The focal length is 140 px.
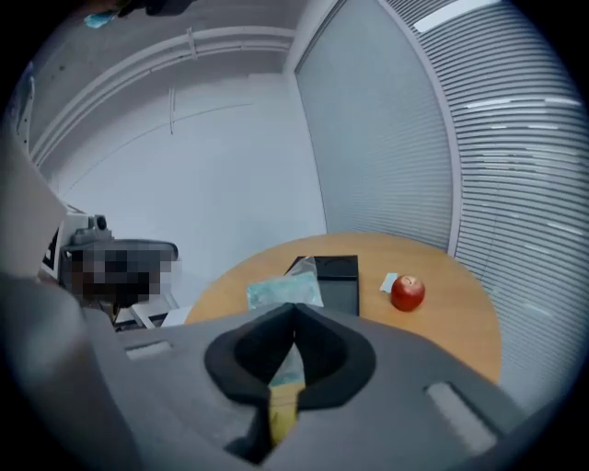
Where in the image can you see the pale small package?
(285, 292)

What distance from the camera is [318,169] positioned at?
4.162ft

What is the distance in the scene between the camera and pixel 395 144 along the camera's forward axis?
0.546m

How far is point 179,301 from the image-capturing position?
1.138 m

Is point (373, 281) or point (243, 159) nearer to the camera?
point (373, 281)

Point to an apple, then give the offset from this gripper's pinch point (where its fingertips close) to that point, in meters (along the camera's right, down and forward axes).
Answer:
(407, 291), offset (0.258, 0.073, 0.147)

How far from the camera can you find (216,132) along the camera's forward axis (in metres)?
1.057

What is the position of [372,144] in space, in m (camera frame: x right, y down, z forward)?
(0.447, -0.532, 0.673)

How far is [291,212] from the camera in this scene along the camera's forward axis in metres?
1.374

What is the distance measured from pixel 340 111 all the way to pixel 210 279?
1.851 meters

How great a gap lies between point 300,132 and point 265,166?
1.663ft

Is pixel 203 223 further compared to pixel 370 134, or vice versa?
pixel 203 223

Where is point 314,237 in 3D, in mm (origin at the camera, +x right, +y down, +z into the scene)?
(126, 15, 949)

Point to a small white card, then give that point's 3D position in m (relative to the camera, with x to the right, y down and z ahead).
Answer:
[389, 281], at (0.291, 0.144, 0.374)

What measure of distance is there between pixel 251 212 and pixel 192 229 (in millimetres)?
599

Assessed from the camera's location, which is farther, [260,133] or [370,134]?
[260,133]

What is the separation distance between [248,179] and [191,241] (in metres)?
0.805

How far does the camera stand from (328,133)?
3.193 feet

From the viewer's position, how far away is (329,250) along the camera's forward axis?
699 mm

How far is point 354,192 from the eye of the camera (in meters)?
0.940

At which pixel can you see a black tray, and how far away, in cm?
(336, 285), 33.7 cm
